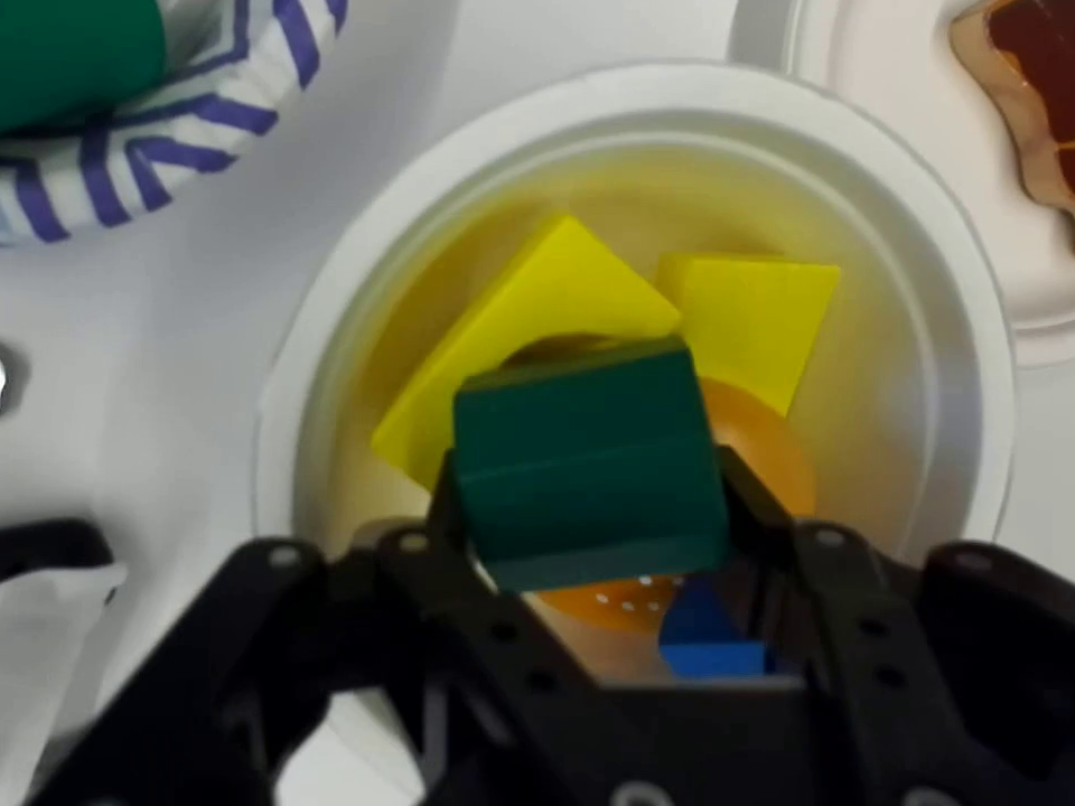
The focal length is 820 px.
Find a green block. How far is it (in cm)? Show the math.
Position in the image: (588, 465)
Opposite edges: (458, 498), (714, 448)
Size in the image = √((714 - 458)² + (498 - 448)²) = 261 px
Actual size ≈ 4.4 cm
Depth = focal length · actual size / size in the image = 820 · 4.4 / 261 = 13.8 cm
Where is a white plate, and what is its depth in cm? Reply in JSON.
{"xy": [913, 83], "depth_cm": 21.4}
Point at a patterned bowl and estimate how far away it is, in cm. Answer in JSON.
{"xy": [78, 188], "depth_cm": 14.8}
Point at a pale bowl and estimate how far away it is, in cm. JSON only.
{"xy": [661, 92], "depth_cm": 14.0}
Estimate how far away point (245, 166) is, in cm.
19.1
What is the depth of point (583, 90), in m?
0.139
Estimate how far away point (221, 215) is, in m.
0.192
